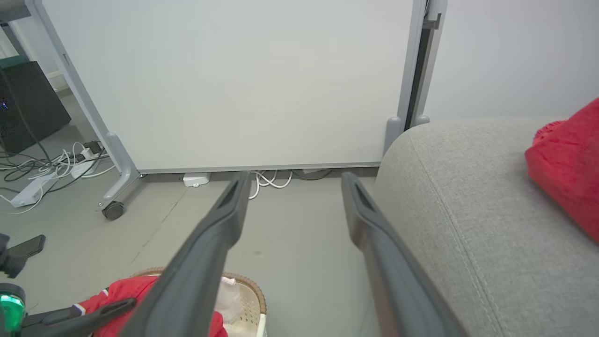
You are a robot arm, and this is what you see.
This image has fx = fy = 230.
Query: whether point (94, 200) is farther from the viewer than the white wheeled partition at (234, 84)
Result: Yes
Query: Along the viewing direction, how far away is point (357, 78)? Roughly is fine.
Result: Looks like 61 centimetres.
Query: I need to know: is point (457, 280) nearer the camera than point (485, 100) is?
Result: Yes
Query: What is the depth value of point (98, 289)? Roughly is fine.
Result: It's about 56 centimetres away.
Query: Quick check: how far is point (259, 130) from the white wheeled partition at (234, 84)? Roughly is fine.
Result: About 16 centimetres apart.
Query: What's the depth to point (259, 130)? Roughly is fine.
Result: Around 73 centimetres.
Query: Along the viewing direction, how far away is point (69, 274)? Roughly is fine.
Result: 60 centimetres.
